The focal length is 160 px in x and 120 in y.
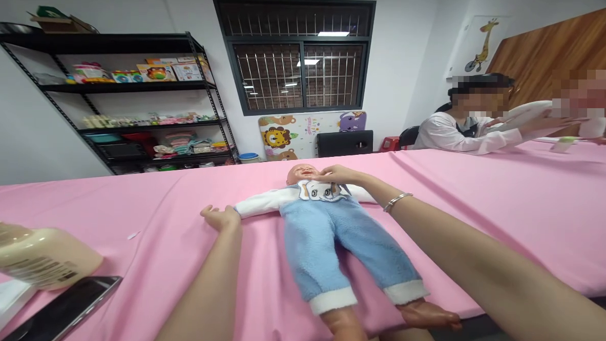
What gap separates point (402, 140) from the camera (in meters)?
1.297

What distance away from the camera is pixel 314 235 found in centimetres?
27.6

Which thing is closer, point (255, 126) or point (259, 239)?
point (259, 239)

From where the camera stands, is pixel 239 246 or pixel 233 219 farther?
pixel 233 219

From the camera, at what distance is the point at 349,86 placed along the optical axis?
2385mm

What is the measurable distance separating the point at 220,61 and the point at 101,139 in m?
1.821

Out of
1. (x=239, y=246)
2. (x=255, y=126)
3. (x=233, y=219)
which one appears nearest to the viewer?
(x=239, y=246)

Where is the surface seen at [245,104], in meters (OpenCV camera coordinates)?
(-0.738, -1.122, 2.082)

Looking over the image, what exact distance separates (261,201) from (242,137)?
2.103m

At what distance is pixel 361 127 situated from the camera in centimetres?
256.8

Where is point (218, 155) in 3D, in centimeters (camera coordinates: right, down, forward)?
(-115.2, -27.3, 219.1)

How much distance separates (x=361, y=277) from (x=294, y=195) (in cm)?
23.7

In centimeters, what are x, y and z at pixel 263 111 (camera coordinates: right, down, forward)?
(-56.8, -111.0, 232.4)

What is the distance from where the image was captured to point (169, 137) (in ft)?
7.125

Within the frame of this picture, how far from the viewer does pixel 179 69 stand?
155.9 cm

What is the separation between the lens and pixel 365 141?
8.229 feet

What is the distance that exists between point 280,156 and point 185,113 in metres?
1.387

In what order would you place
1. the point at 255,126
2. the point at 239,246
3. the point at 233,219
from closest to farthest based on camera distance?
1. the point at 239,246
2. the point at 233,219
3. the point at 255,126

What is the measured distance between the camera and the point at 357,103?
238.3 cm

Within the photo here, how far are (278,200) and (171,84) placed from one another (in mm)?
2269

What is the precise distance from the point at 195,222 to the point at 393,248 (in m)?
0.450

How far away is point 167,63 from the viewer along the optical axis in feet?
5.170
